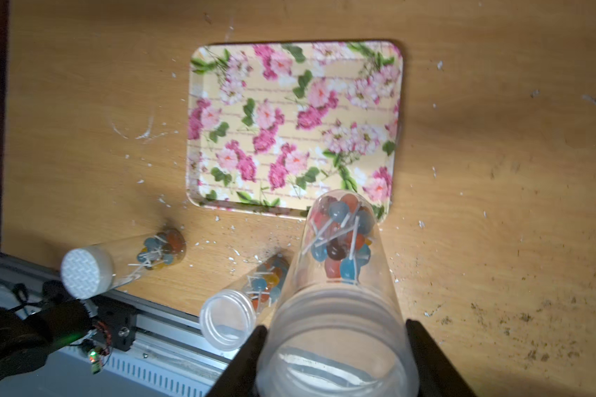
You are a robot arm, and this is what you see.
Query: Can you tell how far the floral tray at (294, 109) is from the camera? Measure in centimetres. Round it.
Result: 32 centimetres
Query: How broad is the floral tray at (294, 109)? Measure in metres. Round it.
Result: 0.29 metres
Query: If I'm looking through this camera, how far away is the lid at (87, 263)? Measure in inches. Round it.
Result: 10 inches
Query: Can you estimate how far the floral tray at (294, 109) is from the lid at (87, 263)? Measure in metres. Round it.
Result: 0.29 metres
